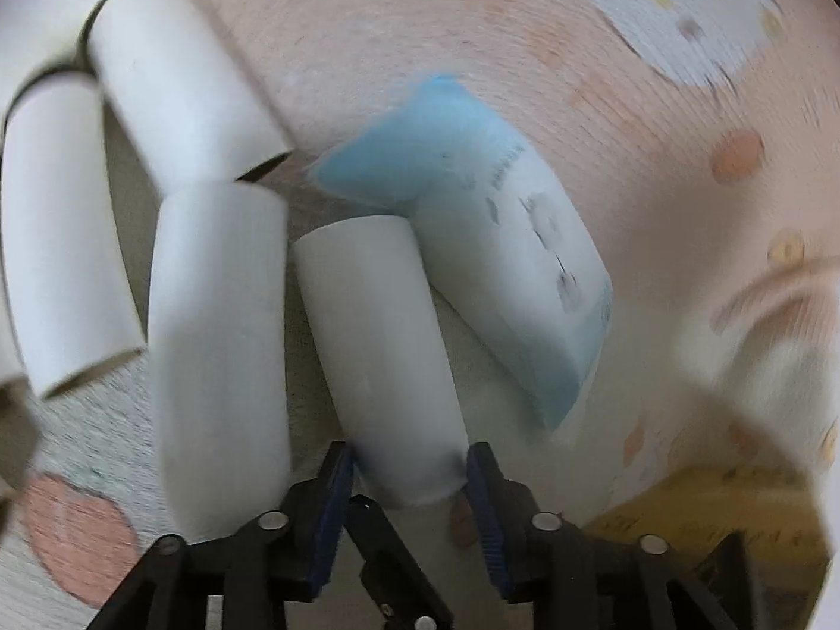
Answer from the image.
[request] If the box drawn around the cardboard tube is expanded until it covers the tissue pack too, which vertical edge of the box stays where it was, the left or right one?
[reply] Left
[request] Suppose the tissue pack gets towed away from the cardboard tube. Which side of the tissue pack is at the front, left or right?
[reply] Right
